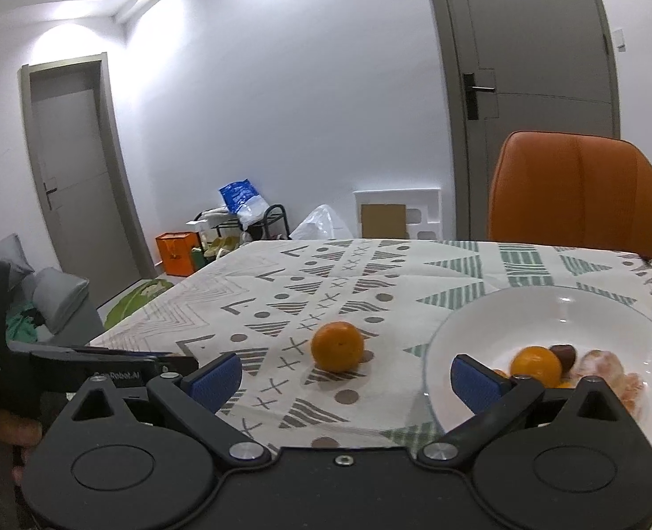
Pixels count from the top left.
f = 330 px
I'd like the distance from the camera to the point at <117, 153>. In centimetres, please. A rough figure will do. 215cm
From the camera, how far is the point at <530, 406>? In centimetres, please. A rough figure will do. 7cm
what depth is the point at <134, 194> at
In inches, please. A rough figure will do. 93in
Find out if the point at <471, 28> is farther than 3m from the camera no
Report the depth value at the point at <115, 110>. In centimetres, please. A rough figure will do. 207cm
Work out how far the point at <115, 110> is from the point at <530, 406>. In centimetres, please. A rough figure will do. 296cm
